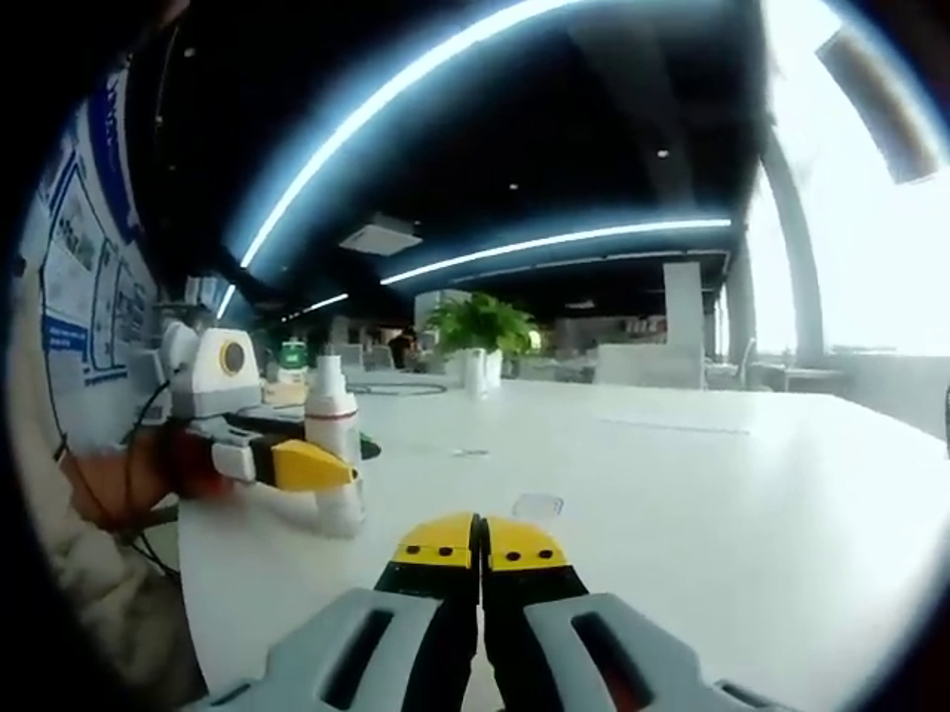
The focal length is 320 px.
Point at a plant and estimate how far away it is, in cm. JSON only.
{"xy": [486, 322], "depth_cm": 94.9}
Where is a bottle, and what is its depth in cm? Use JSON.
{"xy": [331, 414], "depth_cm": 16.2}
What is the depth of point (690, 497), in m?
0.203
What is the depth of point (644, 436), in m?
0.403
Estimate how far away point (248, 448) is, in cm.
14.3
